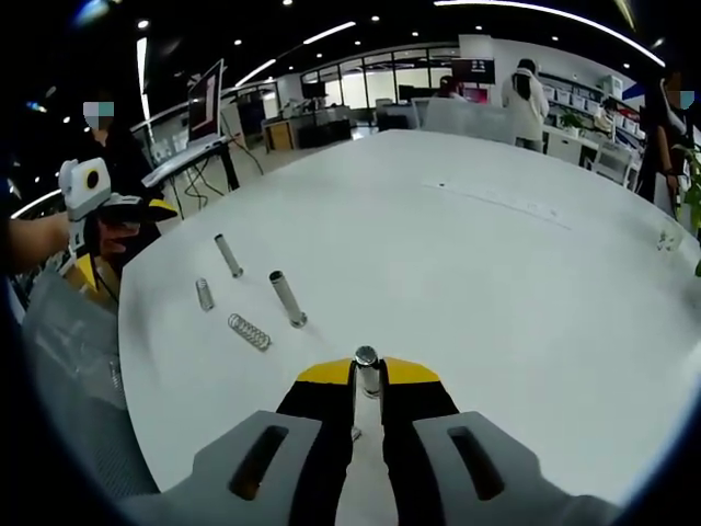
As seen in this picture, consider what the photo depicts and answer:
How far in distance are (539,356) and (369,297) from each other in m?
0.17

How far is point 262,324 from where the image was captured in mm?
203

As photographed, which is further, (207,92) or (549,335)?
(207,92)

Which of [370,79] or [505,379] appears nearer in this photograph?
[505,379]

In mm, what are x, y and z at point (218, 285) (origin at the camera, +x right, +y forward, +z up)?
(-179, 256, -32)

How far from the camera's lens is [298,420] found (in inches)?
2.21

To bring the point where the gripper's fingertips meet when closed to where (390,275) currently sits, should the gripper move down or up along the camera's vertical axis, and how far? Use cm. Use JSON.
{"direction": "up", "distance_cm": 4.7}

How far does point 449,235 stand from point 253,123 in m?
5.92

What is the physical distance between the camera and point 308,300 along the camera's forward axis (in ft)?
0.73

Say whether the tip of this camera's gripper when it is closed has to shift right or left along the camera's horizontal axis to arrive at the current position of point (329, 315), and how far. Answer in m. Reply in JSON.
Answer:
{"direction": "left", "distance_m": 0.031}

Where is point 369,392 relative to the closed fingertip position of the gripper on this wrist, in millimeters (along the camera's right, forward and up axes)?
(3, 17, -29)

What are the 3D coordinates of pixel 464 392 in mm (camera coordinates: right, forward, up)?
(74, 131, -92)

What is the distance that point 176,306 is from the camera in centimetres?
23.4

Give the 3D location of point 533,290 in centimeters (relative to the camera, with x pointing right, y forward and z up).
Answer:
(17.8, 18.8, -3.1)

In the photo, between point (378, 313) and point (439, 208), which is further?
point (439, 208)

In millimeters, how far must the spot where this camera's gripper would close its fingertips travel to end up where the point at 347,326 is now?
70

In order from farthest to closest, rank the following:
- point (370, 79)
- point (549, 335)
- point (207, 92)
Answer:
1. point (370, 79)
2. point (207, 92)
3. point (549, 335)

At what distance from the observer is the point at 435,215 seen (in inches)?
12.64

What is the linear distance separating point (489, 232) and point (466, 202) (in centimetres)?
9.5

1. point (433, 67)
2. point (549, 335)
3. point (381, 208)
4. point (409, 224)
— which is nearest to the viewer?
point (549, 335)

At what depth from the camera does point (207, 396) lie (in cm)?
14.2

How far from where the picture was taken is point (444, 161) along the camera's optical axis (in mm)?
535

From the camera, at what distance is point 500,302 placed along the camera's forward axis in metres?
0.19

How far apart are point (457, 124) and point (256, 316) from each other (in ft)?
3.65

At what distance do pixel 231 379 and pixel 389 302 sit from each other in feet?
0.52

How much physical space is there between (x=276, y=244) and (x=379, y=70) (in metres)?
5.99

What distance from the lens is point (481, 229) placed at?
0.918ft
